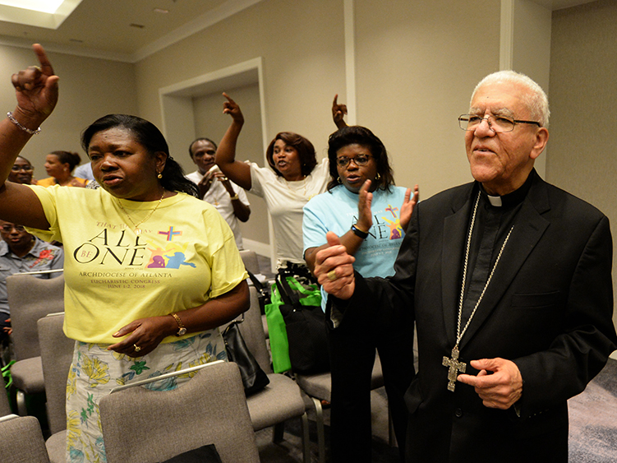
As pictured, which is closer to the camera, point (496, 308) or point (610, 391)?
point (496, 308)

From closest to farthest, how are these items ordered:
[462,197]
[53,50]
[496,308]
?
[496,308], [462,197], [53,50]

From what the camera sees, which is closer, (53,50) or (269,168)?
(269,168)

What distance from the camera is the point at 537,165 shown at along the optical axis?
3.06 metres

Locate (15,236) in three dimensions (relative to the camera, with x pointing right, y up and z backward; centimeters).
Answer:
(-192, -3, -277)

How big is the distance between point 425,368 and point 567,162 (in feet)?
8.60

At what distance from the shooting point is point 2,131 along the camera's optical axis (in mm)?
1093

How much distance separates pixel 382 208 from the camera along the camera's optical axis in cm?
182

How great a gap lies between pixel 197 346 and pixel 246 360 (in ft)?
1.73

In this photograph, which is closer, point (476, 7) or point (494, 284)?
point (494, 284)

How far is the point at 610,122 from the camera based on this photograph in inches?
113

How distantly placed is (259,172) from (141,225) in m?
1.40

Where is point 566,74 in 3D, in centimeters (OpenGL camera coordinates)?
(181, 110, -303)

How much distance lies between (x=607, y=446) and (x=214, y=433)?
2.04m

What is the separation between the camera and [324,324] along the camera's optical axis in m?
1.96

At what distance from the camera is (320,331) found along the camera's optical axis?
1.97 m

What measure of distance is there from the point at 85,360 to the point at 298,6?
428 centimetres

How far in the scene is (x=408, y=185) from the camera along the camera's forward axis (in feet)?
12.4

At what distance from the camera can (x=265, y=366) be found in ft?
6.92

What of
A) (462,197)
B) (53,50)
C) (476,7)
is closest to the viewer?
(462,197)

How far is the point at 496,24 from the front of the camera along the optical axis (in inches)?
116

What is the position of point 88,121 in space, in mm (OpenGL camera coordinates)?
(-3916, 1957, -7556)

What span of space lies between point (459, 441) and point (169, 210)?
3.52 ft
